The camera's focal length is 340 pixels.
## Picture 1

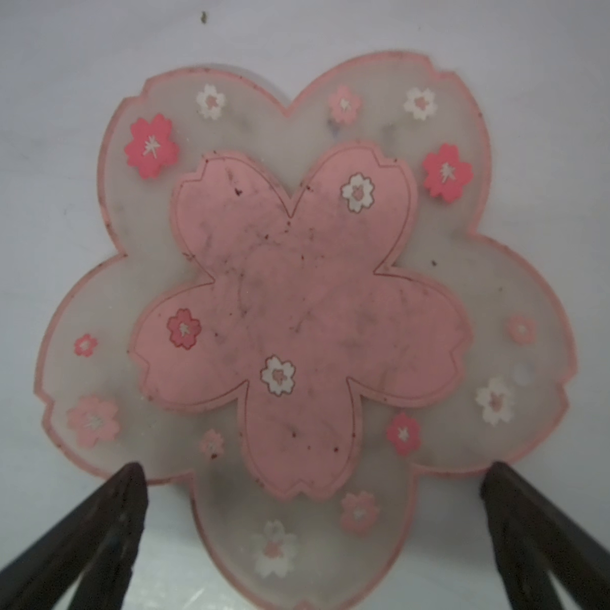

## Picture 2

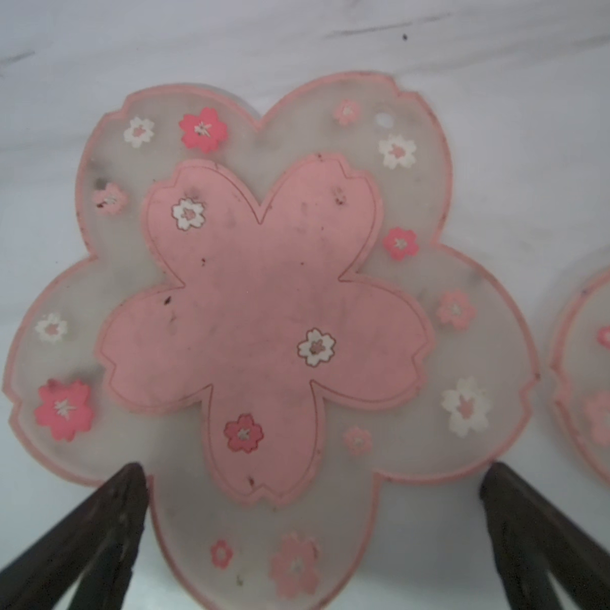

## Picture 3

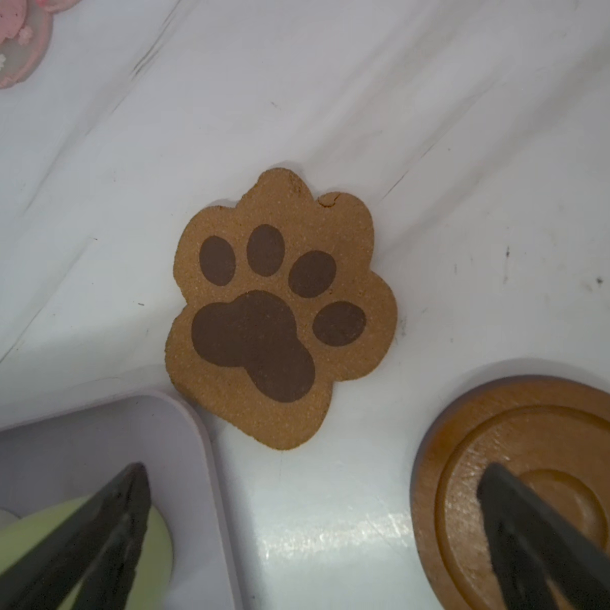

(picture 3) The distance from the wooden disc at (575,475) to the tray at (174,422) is 179 millimeters.
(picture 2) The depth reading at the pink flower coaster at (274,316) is 104 millimeters.
